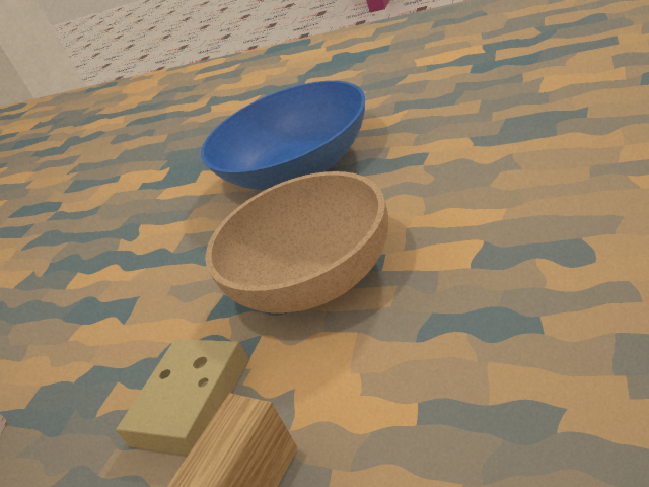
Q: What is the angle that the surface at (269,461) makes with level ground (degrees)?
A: Roughly 90°
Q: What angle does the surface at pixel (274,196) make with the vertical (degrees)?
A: Roughly 4°
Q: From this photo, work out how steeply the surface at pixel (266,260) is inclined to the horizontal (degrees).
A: Roughly 34°
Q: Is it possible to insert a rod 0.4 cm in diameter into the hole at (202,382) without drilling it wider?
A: Yes
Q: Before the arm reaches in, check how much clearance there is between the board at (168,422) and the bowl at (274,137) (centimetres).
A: Roughly 15.2 cm
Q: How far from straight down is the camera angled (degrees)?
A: Roughly 56°
